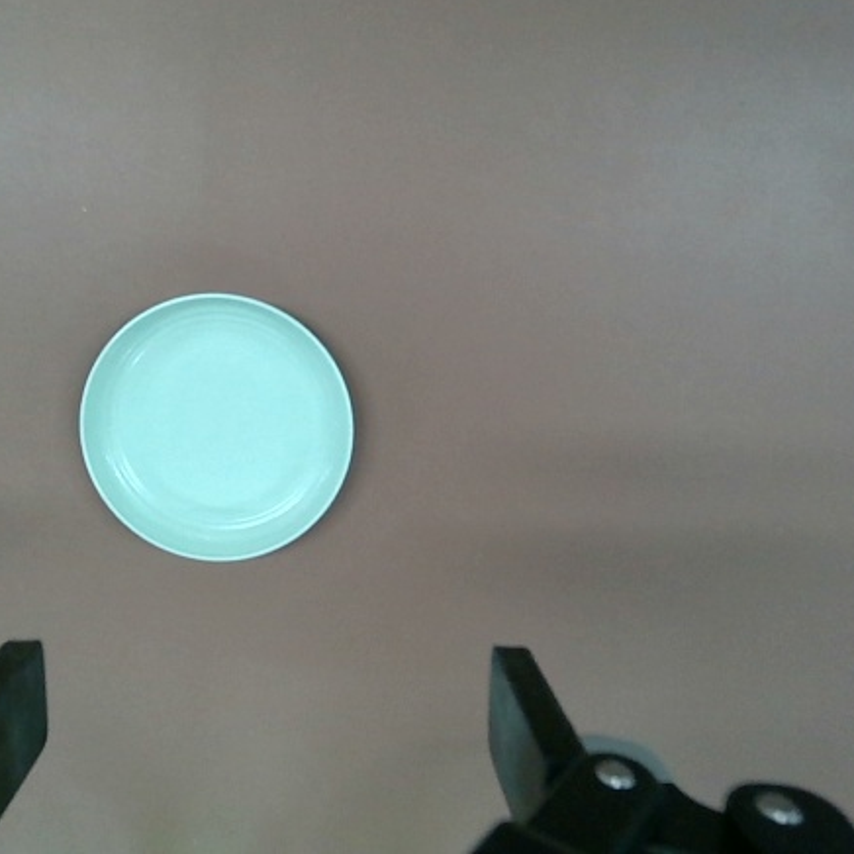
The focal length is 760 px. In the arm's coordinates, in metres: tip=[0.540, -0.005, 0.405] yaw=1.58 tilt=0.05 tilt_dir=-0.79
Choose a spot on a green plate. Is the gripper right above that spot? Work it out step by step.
Green plate: pixel (216, 427)
Where the gripper would land: (321, 389)
Offset right in the image ≈ -0.079 m
Offset up in the image ≈ -0.030 m
Image right, in the arm's axes = (cos(yaw), sin(yaw)) = (cos(1.58), sin(1.58)) = (-0.009, 1.000)
Image up, in the arm's axes = (-sin(yaw), cos(yaw)) = (-1.000, -0.009)
Move = offset right × image right + offset up × image up = -0.079 × (-0.009, 1.000) + (-0.030) × (-1.000, -0.009) = (0.031, -0.079) m
Target = tip + move = (0.540, -0.005) + (0.031, -0.079) = (0.571, -0.084) m
Length of the move = √(0.031² + (-0.079)²) = 0.085 m
Lined up (within 0.02 m)? 0.085 ≥ 0.02, so no
